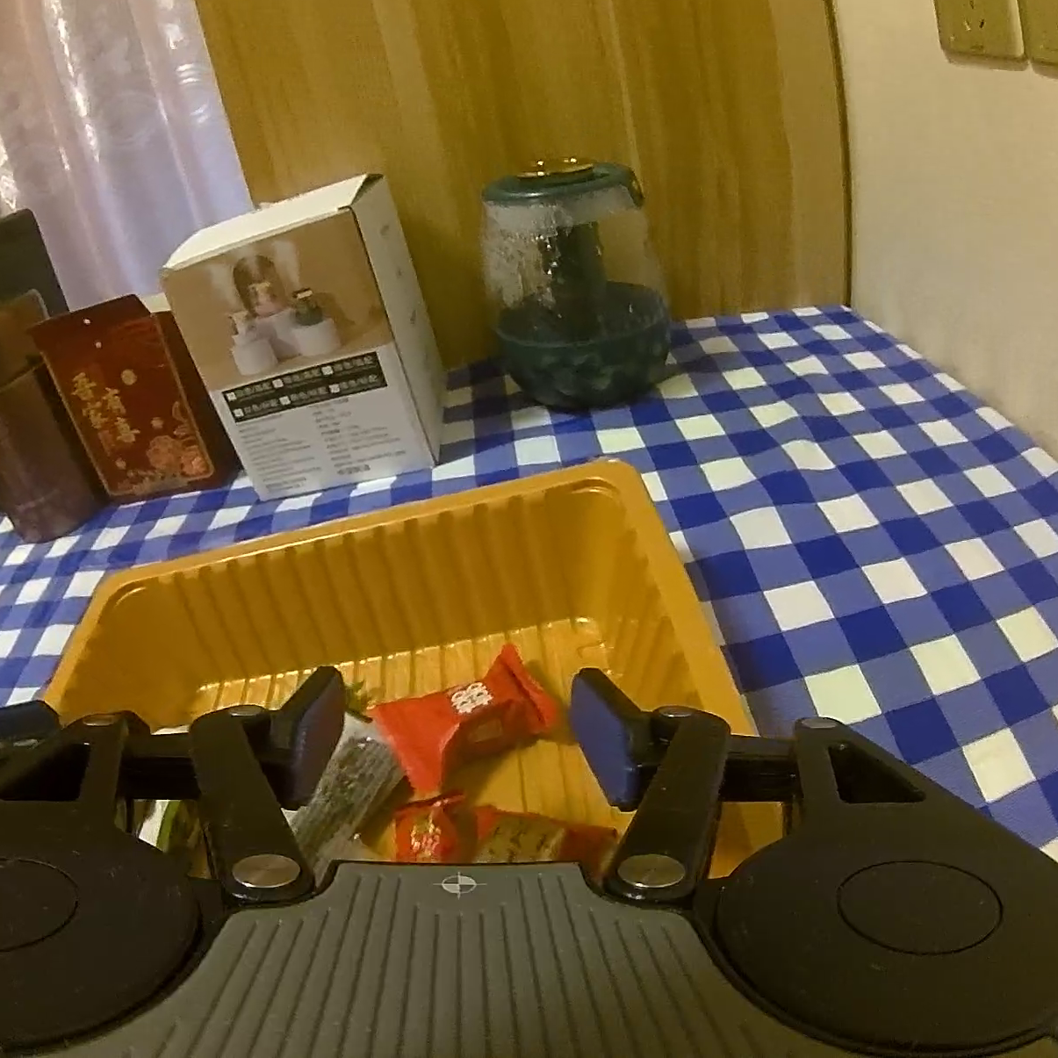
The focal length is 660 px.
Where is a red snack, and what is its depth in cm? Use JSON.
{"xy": [451, 727], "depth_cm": 24.3}
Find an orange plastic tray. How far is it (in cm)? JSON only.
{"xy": [558, 564], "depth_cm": 29.5}
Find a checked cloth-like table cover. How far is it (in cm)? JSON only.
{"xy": [896, 568], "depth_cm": 27.8}
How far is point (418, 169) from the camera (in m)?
0.455
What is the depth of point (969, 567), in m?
0.262
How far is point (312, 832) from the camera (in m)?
0.222
